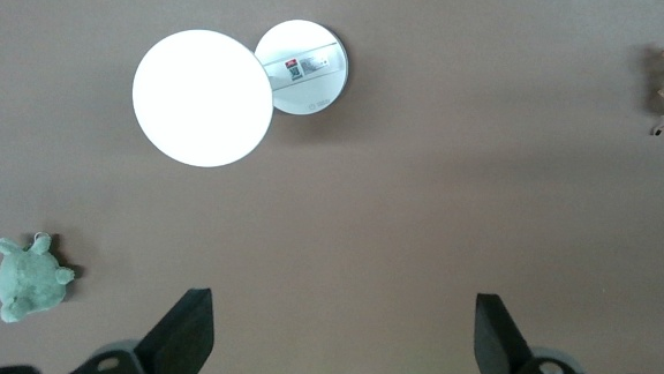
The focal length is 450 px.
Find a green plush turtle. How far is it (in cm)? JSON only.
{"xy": [35, 281], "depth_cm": 62.8}
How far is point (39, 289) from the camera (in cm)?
63.2
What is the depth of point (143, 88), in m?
0.375
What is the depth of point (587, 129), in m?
0.602
